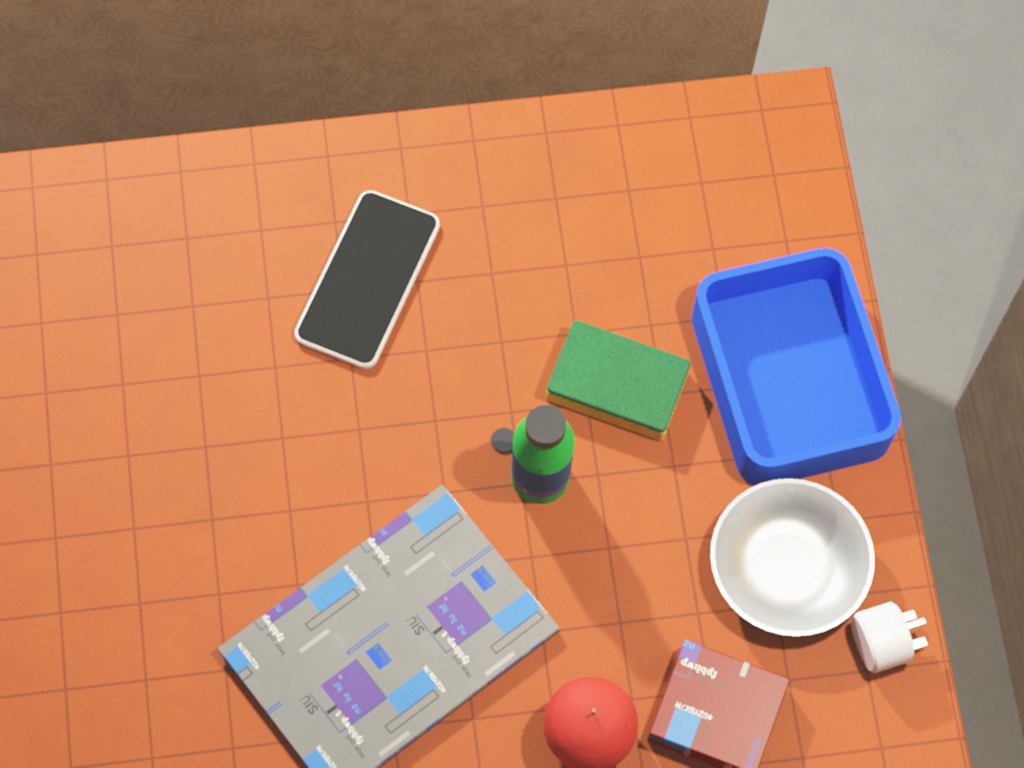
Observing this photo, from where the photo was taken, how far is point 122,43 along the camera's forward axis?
7.368 feet

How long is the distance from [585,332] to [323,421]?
215 mm

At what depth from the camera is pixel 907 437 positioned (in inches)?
114.06

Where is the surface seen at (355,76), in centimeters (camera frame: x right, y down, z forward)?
(-15.0, -29.5, 236.0)

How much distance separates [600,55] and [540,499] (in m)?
0.648

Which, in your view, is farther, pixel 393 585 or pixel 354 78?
pixel 354 78

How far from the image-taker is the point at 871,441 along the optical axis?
6.129 feet

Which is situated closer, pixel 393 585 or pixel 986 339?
pixel 393 585

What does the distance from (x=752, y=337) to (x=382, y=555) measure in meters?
0.342

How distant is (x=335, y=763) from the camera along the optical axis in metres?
1.805

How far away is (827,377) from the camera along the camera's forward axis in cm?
193.4

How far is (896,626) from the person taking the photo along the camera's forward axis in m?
1.824

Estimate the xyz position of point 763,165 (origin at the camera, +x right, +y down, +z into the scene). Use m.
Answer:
(0.205, -0.178, 2.005)

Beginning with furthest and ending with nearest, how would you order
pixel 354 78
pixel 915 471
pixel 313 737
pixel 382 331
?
pixel 915 471 → pixel 354 78 → pixel 382 331 → pixel 313 737

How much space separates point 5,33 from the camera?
2.203m

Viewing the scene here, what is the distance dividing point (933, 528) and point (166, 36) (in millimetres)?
1121

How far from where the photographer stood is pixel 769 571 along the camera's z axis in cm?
187.3
